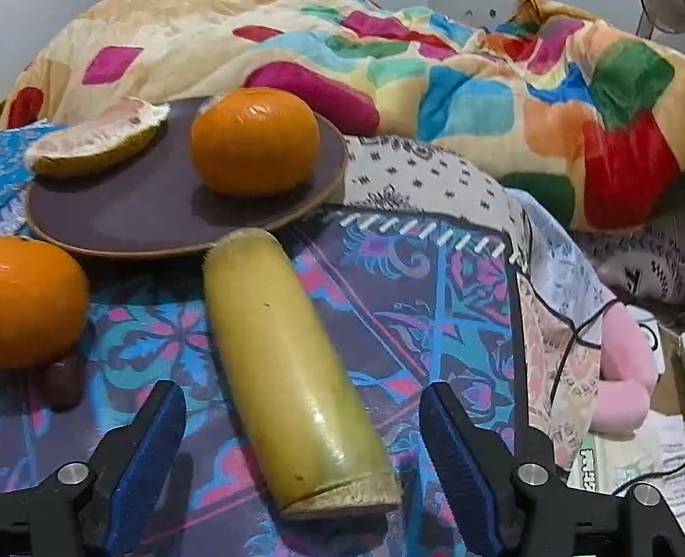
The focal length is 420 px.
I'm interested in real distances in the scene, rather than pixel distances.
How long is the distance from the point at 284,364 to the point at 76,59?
2.336ft

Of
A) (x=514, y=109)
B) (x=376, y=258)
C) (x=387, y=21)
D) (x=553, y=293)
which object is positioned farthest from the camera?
(x=387, y=21)

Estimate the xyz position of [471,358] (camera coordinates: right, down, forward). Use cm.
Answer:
(5.2, 3.2, 16.3)

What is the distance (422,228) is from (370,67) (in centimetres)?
38.3

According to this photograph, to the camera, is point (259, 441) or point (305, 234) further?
point (305, 234)

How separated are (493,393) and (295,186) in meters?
0.13

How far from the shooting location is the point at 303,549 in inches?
4.28

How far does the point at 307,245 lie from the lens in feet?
0.66

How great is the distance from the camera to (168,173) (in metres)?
0.24

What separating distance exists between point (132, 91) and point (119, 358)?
18.16 inches

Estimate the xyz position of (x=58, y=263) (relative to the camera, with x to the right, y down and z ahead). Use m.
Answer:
(-0.103, -0.006, 0.129)

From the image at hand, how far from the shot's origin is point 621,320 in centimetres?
39.0

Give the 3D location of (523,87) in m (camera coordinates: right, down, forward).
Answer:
(0.255, -0.260, 0.505)

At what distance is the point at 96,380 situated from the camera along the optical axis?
140 mm

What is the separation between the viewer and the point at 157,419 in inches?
3.48

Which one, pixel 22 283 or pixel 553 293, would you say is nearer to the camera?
pixel 22 283

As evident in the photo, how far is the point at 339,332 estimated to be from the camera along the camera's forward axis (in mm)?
170

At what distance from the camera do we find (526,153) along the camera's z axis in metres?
0.43

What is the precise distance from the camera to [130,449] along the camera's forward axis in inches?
2.98

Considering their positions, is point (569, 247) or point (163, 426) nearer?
point (163, 426)

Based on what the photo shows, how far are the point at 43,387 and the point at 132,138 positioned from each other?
0.569 feet

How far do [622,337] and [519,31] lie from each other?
2.757ft

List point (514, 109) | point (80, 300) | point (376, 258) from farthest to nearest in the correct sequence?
point (514, 109) → point (376, 258) → point (80, 300)
